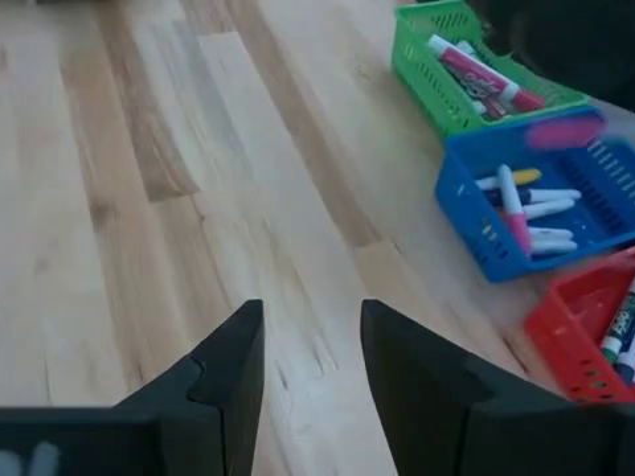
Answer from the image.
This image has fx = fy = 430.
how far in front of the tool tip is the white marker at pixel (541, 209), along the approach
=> 241 millimeters
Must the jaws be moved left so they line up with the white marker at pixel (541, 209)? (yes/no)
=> no
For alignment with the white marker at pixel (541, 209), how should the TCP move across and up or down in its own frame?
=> 210 millimeters to the right, 43 millimeters down
